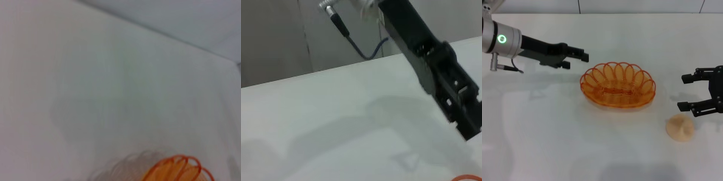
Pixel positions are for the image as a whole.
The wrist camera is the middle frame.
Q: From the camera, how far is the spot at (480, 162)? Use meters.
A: 0.536 m.
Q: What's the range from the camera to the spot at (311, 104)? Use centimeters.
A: 71.4 cm.
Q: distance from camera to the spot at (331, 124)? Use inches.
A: 25.7 in.
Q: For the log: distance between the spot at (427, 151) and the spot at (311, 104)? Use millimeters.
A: 229 mm.
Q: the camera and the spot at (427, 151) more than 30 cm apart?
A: Yes.
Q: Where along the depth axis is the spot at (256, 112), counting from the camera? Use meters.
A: 0.707 m.
